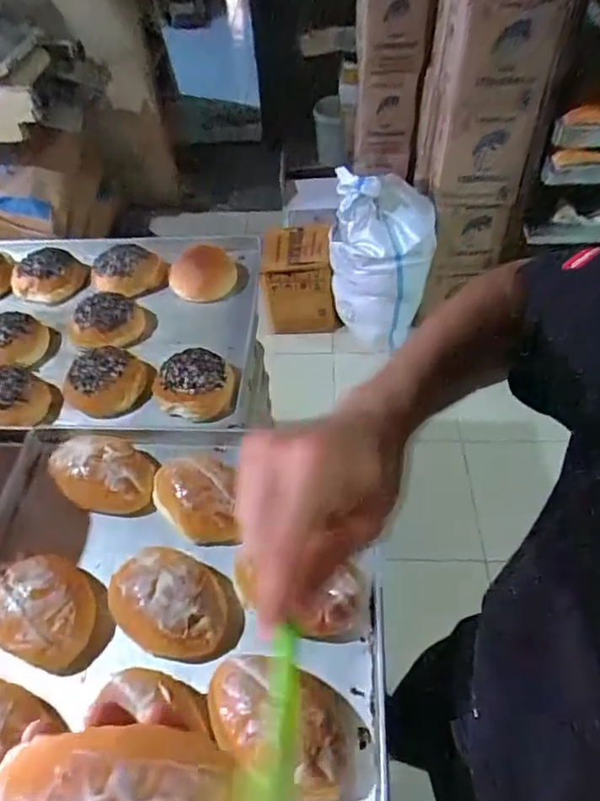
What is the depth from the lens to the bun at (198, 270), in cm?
94.9
